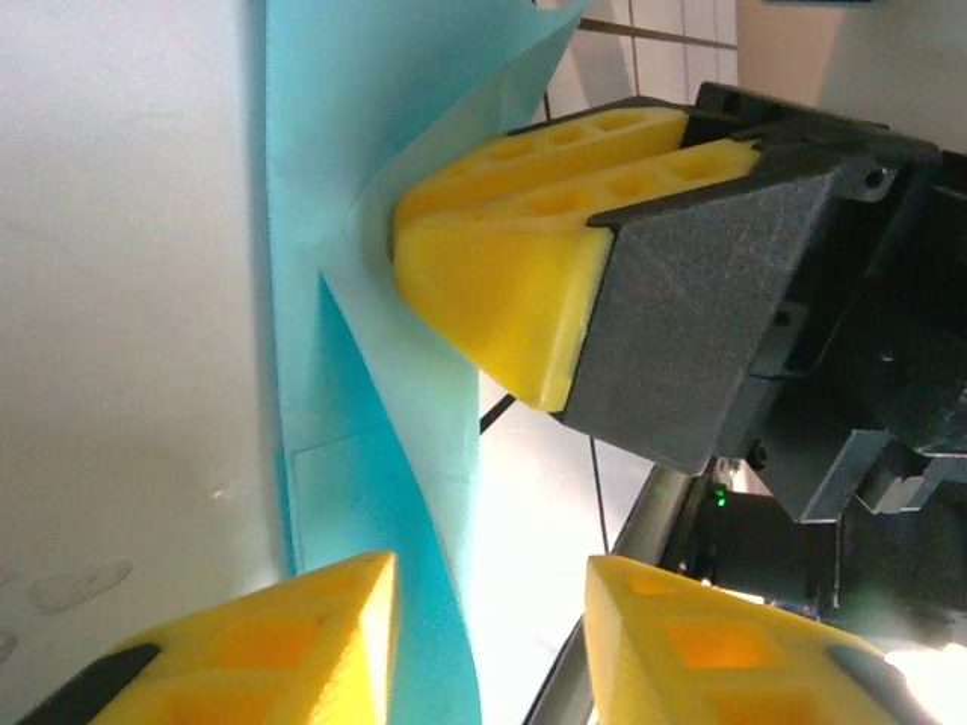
forward gap from fingertips along the gripper's axis to the paper at 378,396: 3.7 cm.
the paper at 378,396 left-right relation to gripper: Left.
